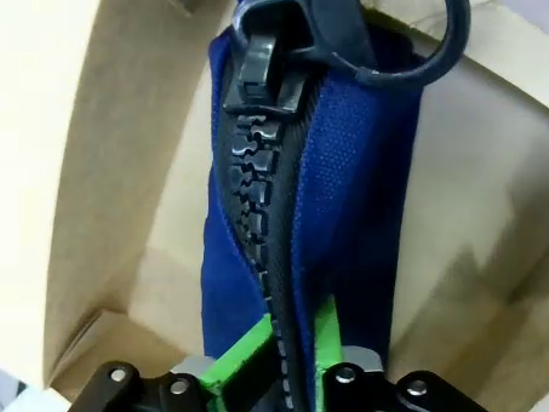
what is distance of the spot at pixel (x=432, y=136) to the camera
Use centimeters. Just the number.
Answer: 18.0
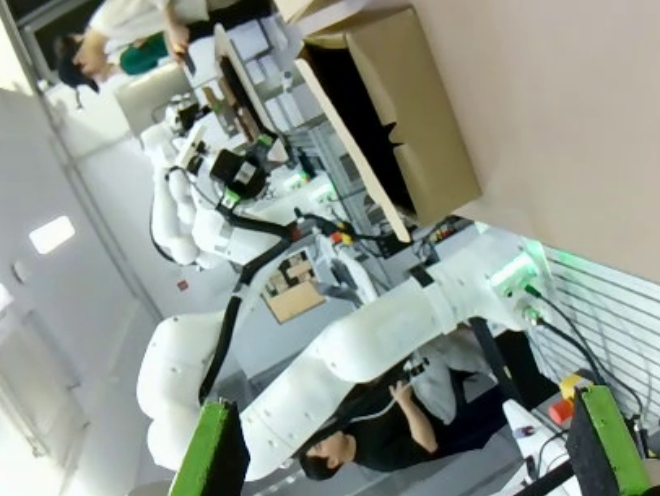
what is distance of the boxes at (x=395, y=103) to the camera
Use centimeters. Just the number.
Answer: 61.8
